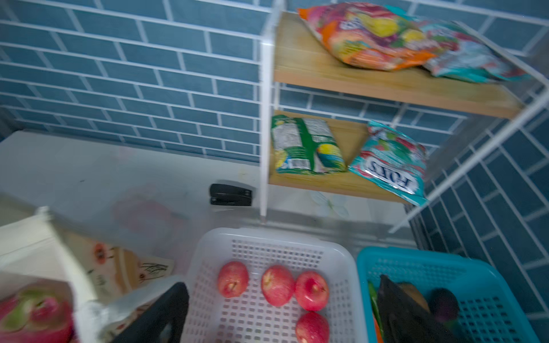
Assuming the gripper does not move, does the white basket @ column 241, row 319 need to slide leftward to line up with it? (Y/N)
N
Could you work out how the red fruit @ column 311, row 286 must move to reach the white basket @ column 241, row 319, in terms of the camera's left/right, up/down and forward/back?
4.9 in to the left, then 2.2 in down, then 0.1 in forward
